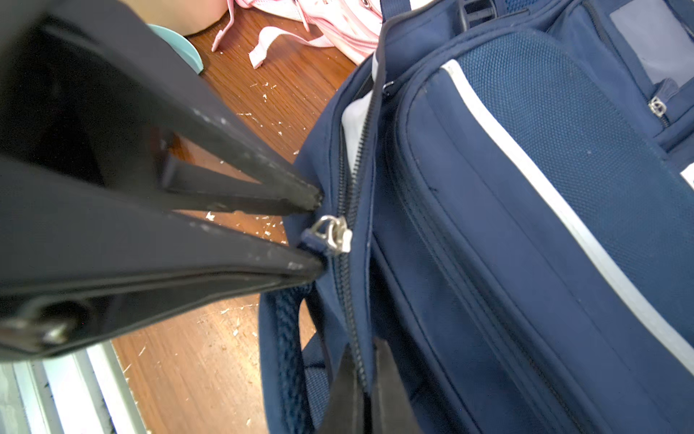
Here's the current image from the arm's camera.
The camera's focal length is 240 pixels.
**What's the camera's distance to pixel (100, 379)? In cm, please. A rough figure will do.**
Approximately 21 cm.

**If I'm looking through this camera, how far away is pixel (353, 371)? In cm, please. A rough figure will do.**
8 cm.

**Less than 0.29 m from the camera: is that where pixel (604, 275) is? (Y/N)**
Y

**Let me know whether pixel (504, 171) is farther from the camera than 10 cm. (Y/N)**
Y

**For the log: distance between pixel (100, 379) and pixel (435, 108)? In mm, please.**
Around 328 mm, point to point.

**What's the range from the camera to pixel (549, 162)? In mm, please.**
I'd say 134 mm.

